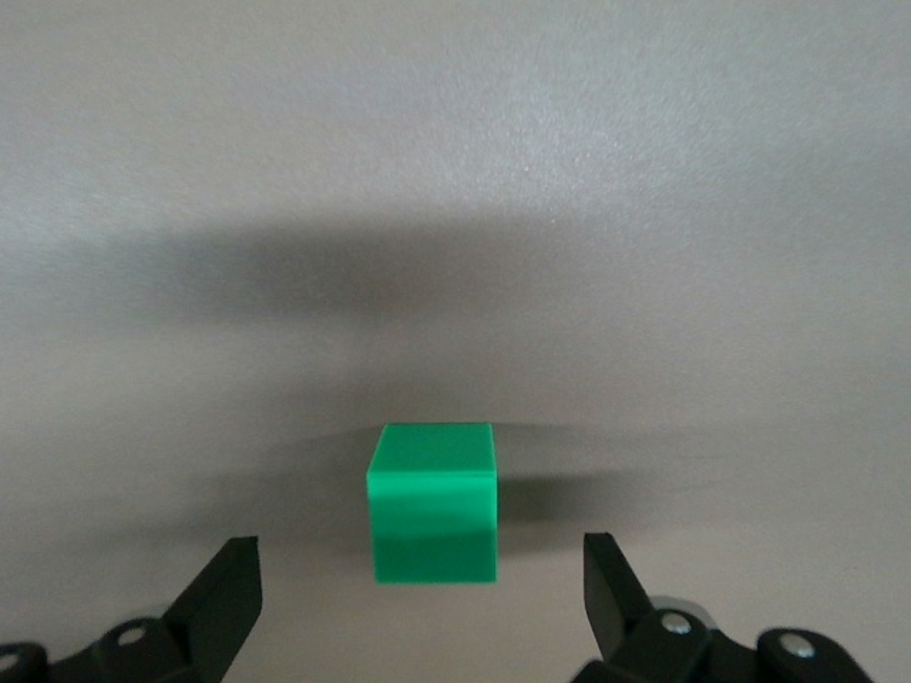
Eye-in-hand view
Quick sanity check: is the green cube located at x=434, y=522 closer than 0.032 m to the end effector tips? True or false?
true
